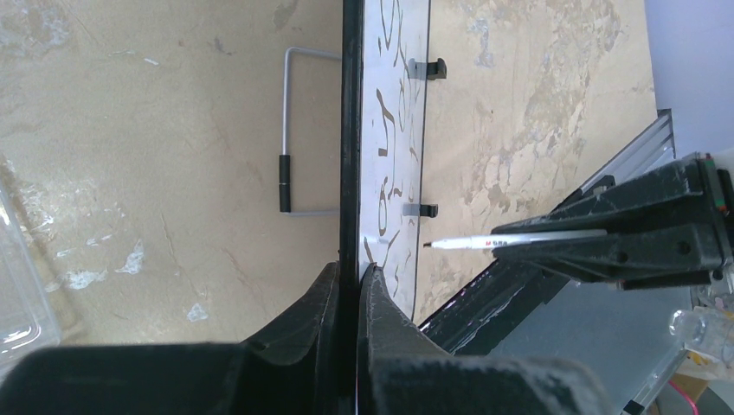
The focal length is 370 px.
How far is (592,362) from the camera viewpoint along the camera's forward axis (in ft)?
2.211

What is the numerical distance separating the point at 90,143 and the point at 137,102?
0.046 meters

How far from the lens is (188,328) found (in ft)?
1.086

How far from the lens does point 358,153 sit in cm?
11.3

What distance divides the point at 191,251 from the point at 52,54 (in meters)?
0.172

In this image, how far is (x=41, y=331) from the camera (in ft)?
0.909

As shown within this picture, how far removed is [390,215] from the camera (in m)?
0.188

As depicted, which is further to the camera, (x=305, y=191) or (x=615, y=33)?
(x=615, y=33)

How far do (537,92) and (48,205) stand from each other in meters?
0.539

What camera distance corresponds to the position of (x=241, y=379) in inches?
1.60

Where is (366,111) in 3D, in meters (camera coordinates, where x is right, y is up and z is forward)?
(-0.002, 0.032, 0.119)

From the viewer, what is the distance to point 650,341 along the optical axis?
0.777 metres

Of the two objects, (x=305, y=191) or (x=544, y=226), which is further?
(x=305, y=191)

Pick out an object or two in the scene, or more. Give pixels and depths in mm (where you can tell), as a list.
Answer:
- marker (519,240): 266 mm
- wire stand (285,130)

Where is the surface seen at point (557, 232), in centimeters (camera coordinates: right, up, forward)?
(12.8, -1.5, 25.6)

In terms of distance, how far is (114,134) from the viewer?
28.2 centimetres

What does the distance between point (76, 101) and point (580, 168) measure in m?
0.619

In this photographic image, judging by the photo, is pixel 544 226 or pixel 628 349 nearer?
pixel 544 226
